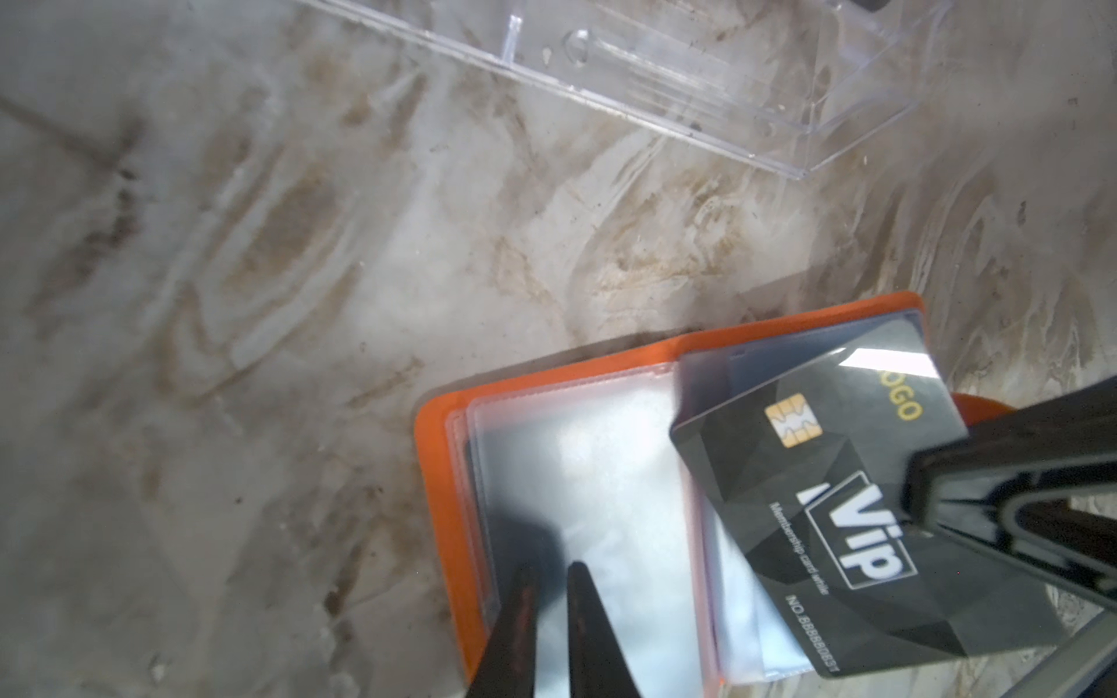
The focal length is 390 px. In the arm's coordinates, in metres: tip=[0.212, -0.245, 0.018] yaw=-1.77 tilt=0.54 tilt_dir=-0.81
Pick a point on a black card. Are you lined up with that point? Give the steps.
Black card: at (797, 454)
Where the gripper would land: (541, 581)
Error right in the picture ≈ 0.057 m
Error up in the picture ≈ 0.031 m
Picture right, in the arm's axes = (cos(yaw), sin(yaw)) = (cos(-1.77), sin(-1.77)) = (-0.198, -0.980)
Picture up, in the arm's axes = (-sin(yaw), cos(yaw)) = (0.980, -0.198)
Move = error right * picture right + error up * picture up = 0.057 * (-0.198, -0.980) + 0.031 * (0.980, -0.198) = (0.019, -0.062) m
New position = tip + move = (0.212, -0.245) + (0.019, -0.062) = (0.231, -0.307) m
Distance to move = sqrt(0.019^2 + (-0.062)^2) = 0.065 m
Lined up (within 0.02 m)? 0.065 >= 0.02, so no
